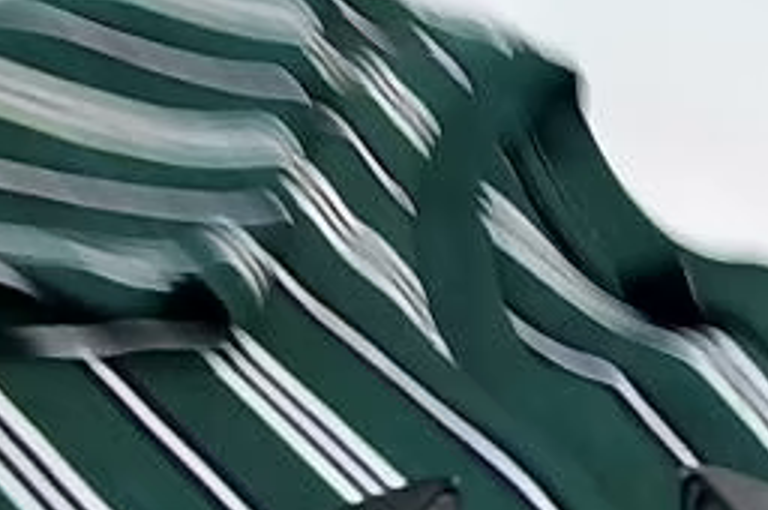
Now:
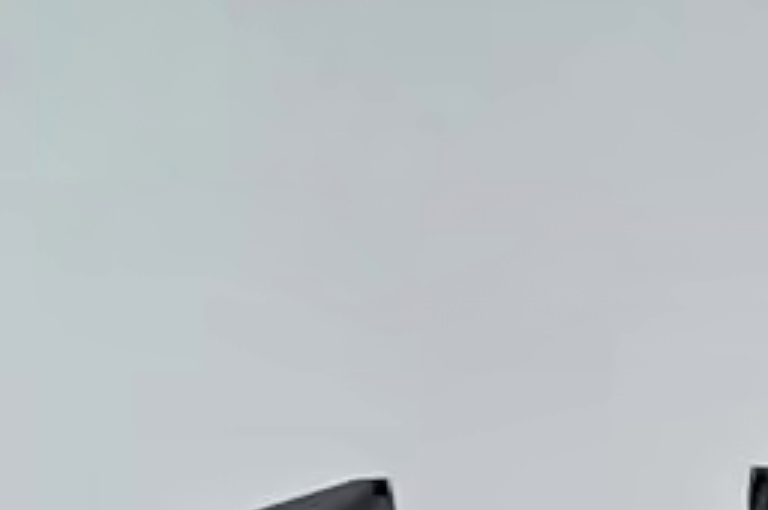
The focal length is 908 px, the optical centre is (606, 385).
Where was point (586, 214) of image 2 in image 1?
out of view
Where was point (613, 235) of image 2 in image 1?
out of view
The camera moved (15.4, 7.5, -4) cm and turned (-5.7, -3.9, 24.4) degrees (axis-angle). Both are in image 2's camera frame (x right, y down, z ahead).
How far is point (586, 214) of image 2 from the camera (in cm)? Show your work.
In image 1: out of view, so can't triangulate
Depth ≈ 21.2 cm
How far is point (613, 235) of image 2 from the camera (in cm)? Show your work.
In image 1: out of view, so can't triangulate
Depth ≈ 20.8 cm
